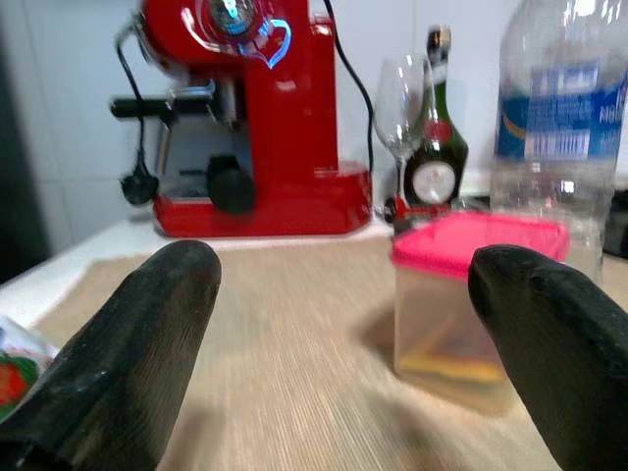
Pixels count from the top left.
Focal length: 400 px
Distance of pixel column 334, row 214 from the lens (mm)? -> The camera is 448 mm from pixel column 334, row 214.
From this vantage point, how far off is the mat seen at column 295, row 364 (mm)? -> Close to 208 mm.
For the log: distance between the mat seen at column 295, row 364 and pixel column 264, row 24 (mm)? -> Roughly 342 mm.
